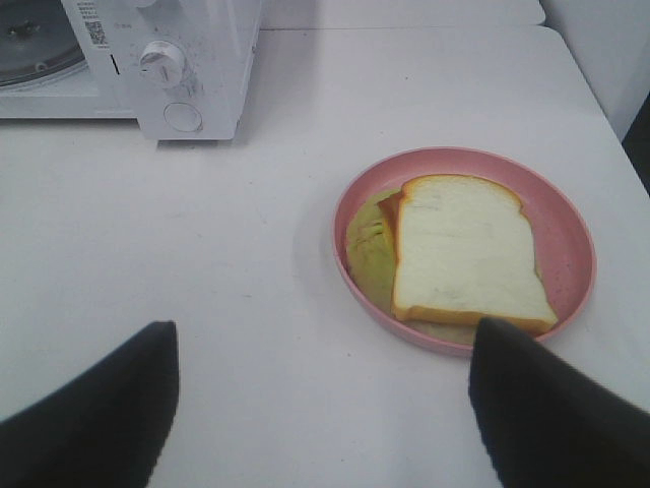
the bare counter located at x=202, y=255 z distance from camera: 44.6 cm.
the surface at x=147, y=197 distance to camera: 49.4 cm.
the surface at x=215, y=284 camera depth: 42.6 cm.
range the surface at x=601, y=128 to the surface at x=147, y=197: 47.7 cm.
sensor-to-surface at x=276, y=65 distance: 63.7 cm.
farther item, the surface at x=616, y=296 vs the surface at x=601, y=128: The surface at x=601, y=128.
